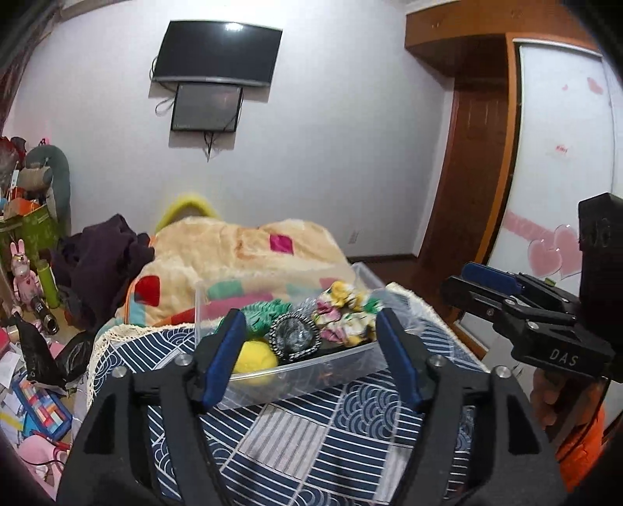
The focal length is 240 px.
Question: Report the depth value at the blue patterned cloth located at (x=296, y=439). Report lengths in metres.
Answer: About 0.191 m.

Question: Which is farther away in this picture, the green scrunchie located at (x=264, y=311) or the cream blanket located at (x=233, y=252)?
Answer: The cream blanket.

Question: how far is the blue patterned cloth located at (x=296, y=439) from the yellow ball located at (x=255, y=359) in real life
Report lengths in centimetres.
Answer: About 9.9 cm.

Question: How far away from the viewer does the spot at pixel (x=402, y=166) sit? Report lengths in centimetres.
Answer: About 192.1 cm.

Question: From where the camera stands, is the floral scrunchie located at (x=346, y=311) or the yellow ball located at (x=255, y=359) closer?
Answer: The yellow ball.

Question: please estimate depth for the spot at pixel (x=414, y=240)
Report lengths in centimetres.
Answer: About 240.8 cm.

